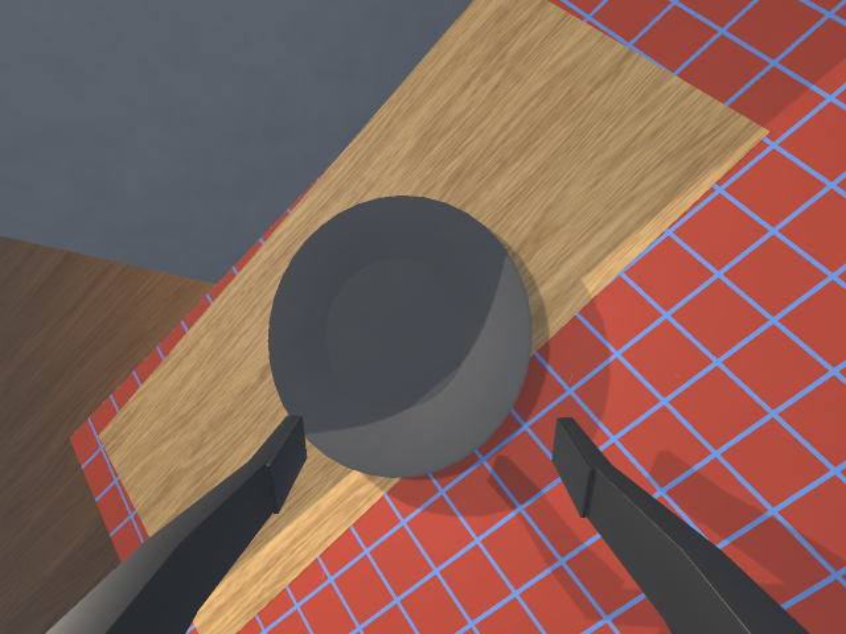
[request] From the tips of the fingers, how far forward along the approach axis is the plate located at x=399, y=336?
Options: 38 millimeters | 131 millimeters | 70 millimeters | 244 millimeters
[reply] 131 millimeters
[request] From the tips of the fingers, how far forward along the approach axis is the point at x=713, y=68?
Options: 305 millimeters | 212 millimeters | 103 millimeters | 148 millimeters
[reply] 148 millimeters
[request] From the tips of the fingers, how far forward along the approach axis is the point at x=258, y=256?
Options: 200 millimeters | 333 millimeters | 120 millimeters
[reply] 200 millimeters
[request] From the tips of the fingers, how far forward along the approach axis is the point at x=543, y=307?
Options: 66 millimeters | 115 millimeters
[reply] 115 millimeters
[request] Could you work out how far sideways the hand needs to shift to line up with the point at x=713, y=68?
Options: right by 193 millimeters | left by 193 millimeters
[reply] right by 193 millimeters
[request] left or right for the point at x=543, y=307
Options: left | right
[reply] right
